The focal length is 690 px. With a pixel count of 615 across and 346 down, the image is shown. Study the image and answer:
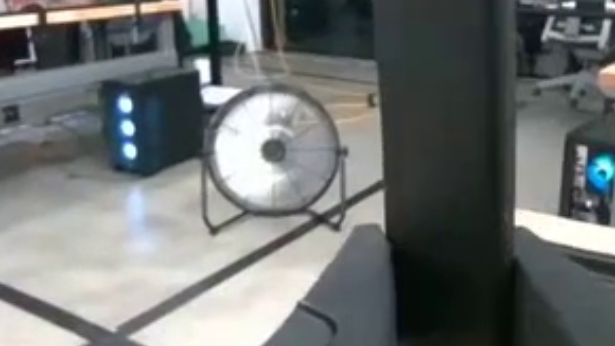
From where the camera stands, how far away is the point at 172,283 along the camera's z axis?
8.560 feet

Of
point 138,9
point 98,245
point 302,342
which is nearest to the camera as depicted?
point 302,342

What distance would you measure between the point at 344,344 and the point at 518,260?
32 mm

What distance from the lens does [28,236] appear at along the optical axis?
300.9 cm

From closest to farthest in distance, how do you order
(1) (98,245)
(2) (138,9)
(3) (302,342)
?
(3) (302,342) < (1) (98,245) < (2) (138,9)

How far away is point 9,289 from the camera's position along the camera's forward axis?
2599mm

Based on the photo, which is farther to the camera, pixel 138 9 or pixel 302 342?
pixel 138 9

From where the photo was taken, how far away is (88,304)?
8.138 ft

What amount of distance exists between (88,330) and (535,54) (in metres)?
4.012

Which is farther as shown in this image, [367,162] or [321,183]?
[367,162]

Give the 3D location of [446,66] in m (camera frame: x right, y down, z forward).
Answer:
(0.016, -0.012, 0.079)

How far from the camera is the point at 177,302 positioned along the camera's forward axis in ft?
8.130

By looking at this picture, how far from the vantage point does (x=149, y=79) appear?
3.561 meters

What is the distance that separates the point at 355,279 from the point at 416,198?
0.043ft

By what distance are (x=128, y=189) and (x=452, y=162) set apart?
11.654ft

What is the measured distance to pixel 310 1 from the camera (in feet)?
18.321

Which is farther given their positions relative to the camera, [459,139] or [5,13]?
[5,13]

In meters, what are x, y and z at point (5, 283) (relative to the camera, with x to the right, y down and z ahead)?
(-1.059, 0.388, 2.635)

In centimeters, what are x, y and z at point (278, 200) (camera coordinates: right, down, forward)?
(-11.0, 11.5, 301.6)

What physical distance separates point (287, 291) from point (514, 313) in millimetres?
2469

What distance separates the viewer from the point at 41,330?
2326mm

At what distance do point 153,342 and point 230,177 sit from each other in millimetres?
931

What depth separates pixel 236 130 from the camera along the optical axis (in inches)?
117.88
